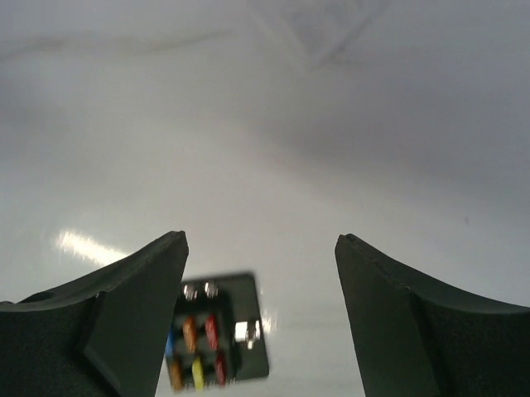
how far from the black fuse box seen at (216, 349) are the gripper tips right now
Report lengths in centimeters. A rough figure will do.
About 11 centimeters.
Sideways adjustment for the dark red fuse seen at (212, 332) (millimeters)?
31 millimeters to the left.
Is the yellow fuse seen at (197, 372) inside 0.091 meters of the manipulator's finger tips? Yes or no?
No.
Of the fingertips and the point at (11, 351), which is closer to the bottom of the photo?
The point at (11, 351).
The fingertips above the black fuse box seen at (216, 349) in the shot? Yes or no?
Yes.
